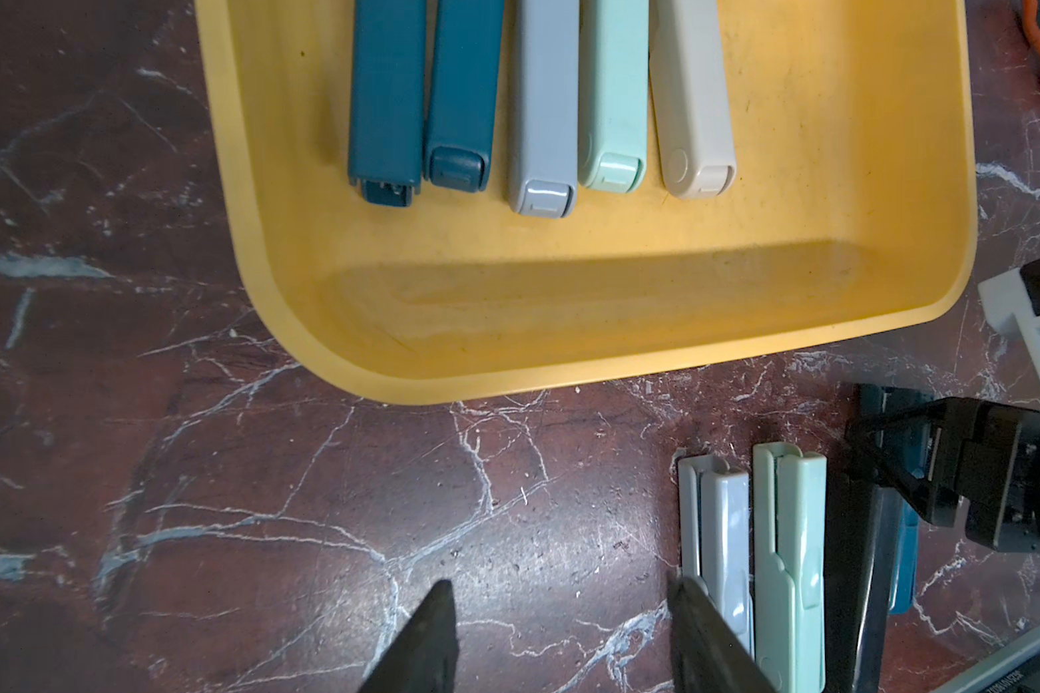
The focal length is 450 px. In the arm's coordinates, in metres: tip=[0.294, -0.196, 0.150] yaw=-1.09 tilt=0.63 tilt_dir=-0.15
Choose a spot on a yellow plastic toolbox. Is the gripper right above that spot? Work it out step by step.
Yellow plastic toolbox: at (446, 299)
Spot straight below the gripper: (455, 461)
Gap right in the picture ≈ -0.005 m
Gap up in the picture ≈ 0.073 m
Picture right, in the arm's axes = (cos(yaw), sin(yaw)) = (cos(-1.09), sin(-1.09)) = (0.462, -0.887)
Picture up, in the arm's axes = (-sin(yaw), cos(yaw)) = (0.887, 0.462)
Move = gap right * picture right + gap up * picture up = -0.005 * (0.462, -0.887) + 0.073 * (0.887, 0.462) = (0.062, 0.038) m
New position = tip + move = (0.294, -0.196) + (0.062, 0.038) = (0.356, -0.158) m
Length of the move = sqrt(0.062^2 + 0.038^2) = 0.073 m
Lined up (within 0.02 m)? 0.073 >= 0.02, so no
